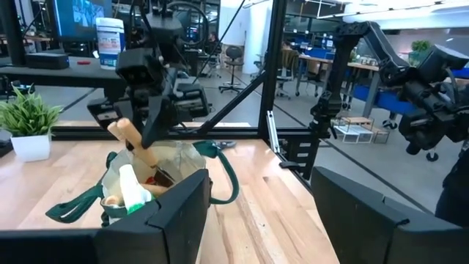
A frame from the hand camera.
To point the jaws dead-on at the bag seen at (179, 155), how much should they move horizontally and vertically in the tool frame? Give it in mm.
Left by 105 millimetres; down by 112 millimetres.
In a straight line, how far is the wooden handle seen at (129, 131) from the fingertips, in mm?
248 millimetres.
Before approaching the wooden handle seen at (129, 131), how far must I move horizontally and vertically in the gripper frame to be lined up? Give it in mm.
Left by 149 millimetres; down by 46 millimetres.
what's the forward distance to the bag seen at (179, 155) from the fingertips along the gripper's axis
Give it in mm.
262 millimetres.
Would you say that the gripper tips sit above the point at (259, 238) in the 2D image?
Yes.
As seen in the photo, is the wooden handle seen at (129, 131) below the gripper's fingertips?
No.
